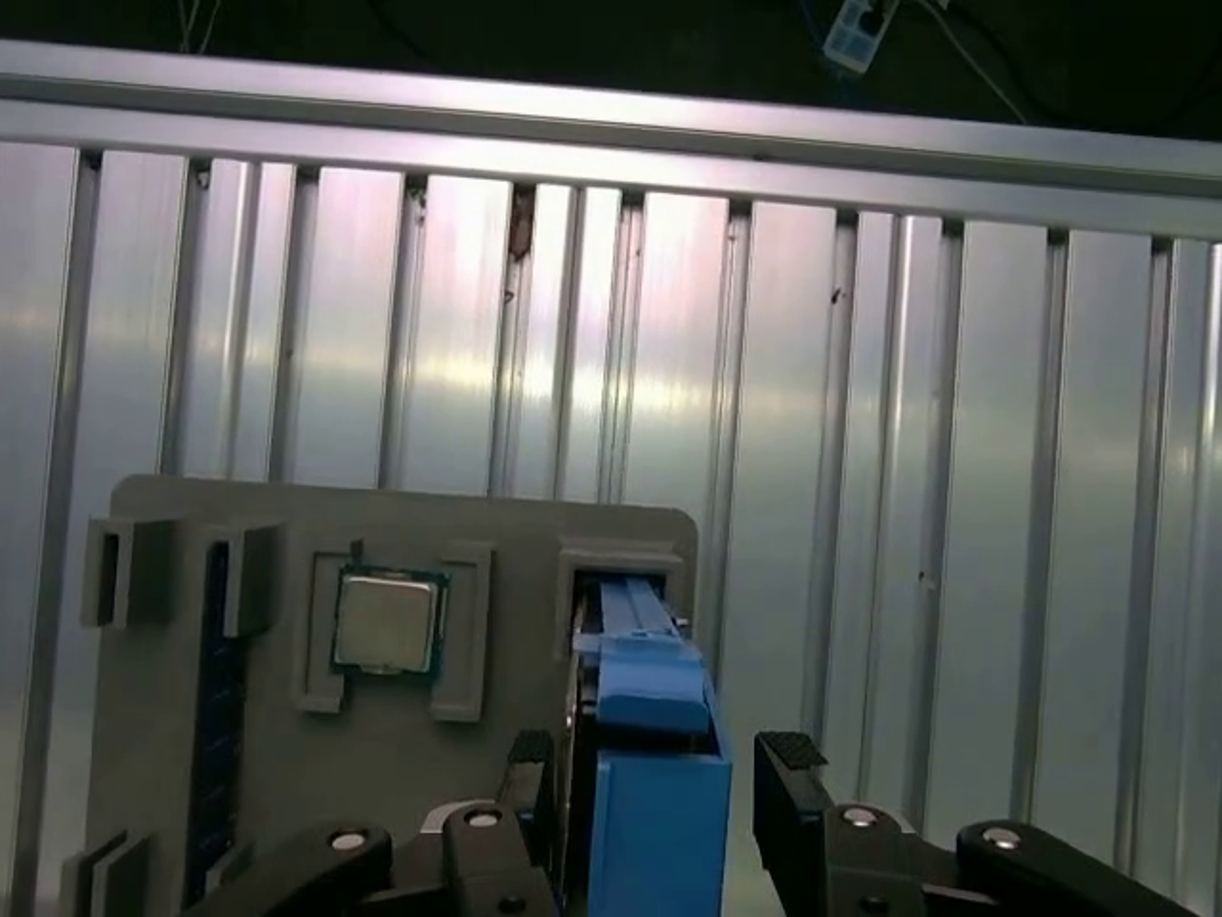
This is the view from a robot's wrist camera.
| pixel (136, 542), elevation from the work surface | 1 inch |
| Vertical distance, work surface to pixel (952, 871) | 7 inches |
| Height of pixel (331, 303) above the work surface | 0 inches |
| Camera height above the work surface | 11 inches |
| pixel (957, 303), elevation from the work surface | 0 inches |
